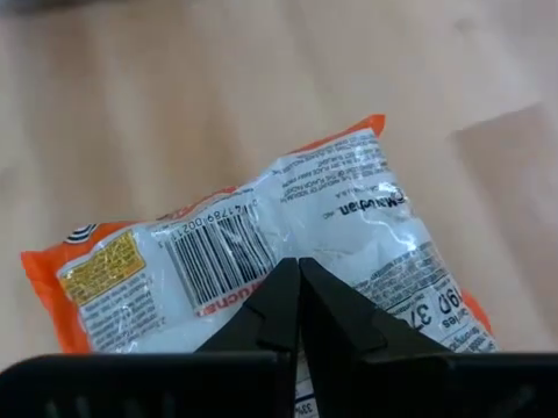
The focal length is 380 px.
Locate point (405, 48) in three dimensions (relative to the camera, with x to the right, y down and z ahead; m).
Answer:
(0.043, -0.056, 0.132)

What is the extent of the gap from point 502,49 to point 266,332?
125 millimetres

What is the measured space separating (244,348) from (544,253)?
114 millimetres

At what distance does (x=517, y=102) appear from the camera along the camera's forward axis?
0.127 m

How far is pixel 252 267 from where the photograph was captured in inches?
4.36

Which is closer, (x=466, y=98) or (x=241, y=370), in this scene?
(x=241, y=370)

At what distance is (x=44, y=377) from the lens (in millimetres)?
34

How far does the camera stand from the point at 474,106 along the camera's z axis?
12.7 cm

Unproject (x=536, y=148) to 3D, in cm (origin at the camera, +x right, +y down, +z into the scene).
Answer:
(8.4, -2.0, 12.7)

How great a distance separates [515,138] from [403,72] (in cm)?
4.2

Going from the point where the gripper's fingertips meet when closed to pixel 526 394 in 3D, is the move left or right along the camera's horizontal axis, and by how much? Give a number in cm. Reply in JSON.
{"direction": "right", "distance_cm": 1.9}

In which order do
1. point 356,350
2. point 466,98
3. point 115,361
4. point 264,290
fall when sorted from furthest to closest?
point 466,98, point 264,290, point 356,350, point 115,361

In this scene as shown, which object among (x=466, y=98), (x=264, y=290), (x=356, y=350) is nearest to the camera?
(x=356, y=350)

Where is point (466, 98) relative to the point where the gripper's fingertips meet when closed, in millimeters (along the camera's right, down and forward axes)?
(57, -57, 18)

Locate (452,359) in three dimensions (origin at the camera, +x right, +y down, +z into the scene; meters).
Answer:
(0.016, 0.014, 0.036)

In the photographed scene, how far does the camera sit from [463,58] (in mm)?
129

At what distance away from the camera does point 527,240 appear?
0.414ft

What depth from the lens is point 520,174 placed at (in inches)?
4.98

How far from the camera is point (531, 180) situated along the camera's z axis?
0.416 feet

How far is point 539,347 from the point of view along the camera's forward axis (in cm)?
12.4

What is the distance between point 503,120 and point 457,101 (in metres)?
0.016

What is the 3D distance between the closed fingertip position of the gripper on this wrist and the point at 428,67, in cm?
8.5

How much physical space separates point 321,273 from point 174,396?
0.063m

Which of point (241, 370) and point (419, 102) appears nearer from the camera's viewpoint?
point (241, 370)

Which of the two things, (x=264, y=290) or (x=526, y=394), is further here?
(x=264, y=290)
